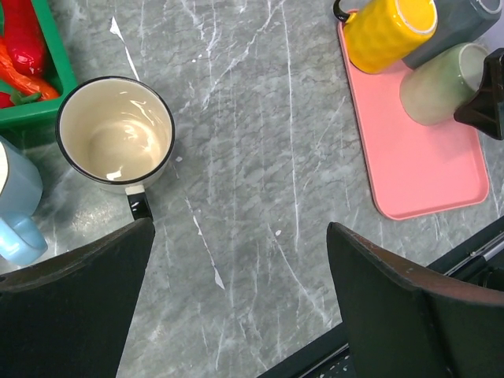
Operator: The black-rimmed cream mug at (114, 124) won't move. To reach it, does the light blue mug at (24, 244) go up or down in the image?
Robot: Up.
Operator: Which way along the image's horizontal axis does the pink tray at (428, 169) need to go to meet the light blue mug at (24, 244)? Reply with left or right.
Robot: Left.
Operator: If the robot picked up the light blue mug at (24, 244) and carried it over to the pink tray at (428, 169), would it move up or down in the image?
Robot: Up.
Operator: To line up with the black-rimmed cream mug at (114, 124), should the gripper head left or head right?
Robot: Left.
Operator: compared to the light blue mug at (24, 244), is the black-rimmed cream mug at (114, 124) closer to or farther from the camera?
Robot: Farther.
